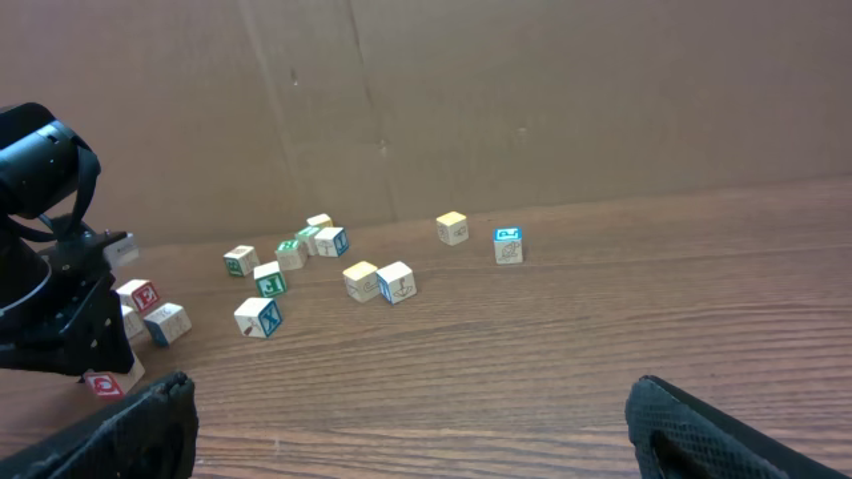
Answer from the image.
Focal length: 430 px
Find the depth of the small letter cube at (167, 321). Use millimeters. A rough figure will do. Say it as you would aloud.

Four hundred fifty-eight millimetres

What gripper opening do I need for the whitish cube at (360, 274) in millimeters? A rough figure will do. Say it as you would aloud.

Thirty-six millimetres

